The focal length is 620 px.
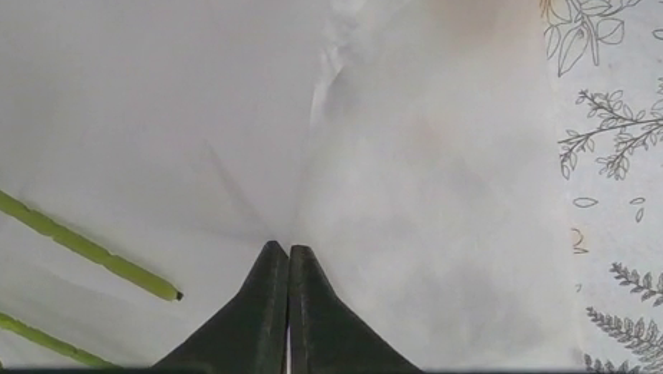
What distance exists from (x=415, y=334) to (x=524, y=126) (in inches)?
3.59

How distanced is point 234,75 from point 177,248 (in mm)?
74

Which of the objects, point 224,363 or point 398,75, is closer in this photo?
point 224,363

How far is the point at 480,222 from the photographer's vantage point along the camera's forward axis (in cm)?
23.2

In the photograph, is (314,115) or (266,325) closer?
(266,325)

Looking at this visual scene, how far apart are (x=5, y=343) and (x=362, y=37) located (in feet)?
0.673

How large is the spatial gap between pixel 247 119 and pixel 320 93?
29mm

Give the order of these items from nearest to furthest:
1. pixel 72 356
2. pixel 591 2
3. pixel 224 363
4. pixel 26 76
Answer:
pixel 224 363 < pixel 591 2 < pixel 26 76 < pixel 72 356

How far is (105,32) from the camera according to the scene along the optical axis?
0.223 m

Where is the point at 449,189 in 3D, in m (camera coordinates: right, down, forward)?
(0.043, 0.001, 0.229)

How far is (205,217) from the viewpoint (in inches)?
9.48

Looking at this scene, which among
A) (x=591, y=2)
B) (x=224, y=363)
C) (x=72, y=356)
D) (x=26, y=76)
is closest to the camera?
(x=224, y=363)

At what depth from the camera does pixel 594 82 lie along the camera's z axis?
21.4cm

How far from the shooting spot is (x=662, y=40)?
0.208 meters

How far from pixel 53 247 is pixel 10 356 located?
0.199 ft

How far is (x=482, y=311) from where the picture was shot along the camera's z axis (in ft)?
0.795

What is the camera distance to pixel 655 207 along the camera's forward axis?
8.85 inches

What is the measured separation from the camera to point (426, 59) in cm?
21.6

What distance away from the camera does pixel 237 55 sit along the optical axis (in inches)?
8.70

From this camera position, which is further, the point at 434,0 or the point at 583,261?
the point at 583,261

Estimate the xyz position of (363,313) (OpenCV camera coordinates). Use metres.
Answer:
(0.012, 0.050, 0.247)

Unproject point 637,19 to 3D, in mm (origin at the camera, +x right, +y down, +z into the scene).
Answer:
(101, -56, 207)

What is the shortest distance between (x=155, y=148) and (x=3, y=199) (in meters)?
0.072
